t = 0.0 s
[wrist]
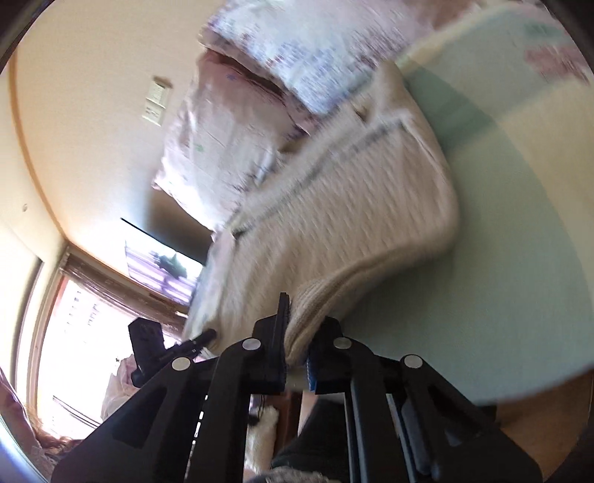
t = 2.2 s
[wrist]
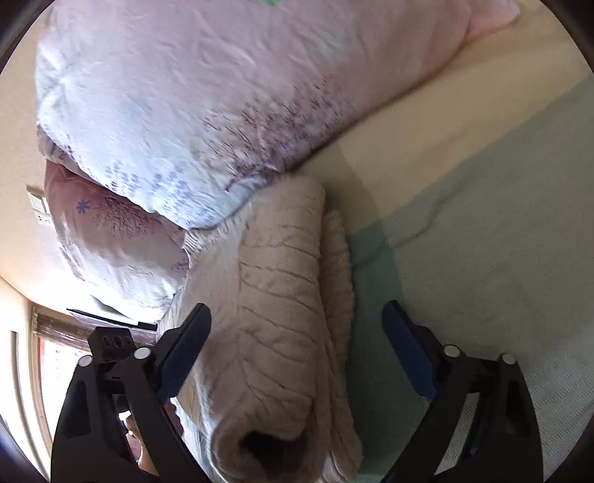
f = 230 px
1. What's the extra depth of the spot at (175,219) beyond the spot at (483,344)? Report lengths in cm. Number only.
20.1
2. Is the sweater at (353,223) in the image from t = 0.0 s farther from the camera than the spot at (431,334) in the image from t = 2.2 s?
yes
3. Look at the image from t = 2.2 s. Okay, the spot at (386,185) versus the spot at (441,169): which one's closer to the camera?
spot at (441,169)
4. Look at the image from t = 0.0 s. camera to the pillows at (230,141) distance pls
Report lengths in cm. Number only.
47.2
